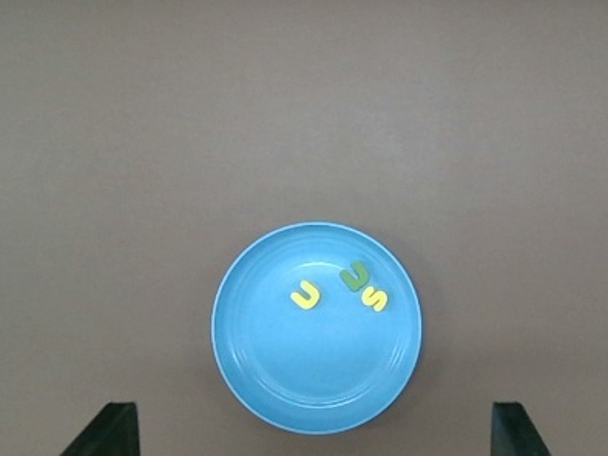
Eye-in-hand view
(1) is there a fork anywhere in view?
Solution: no, there's no fork in view.
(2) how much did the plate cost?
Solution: i can't tell what the plate cost from a photo.
(3) what depth is the olive letter seen at (354, 276) at
No need to be exact.
Solution: Its depth is about 58 centimetres.
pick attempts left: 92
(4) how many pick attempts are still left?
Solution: there are 92 pick attempts left.
(5) How far off is the spot at (468, 449) from whoever took this picture? No need to be exact.
Solution: Close to 58 centimetres.
(6) Find the distance between the blue plate seen at (312, 375) and the spot at (468, 449). No need to be exact.
Solution: Close to 17 centimetres.
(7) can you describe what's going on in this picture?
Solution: a round blue plate sits on a plain grayish-brown surface with three small letter-shaped pieces on it, two yellow and one green. two dark gripper fingers poke in at the bottom corners.
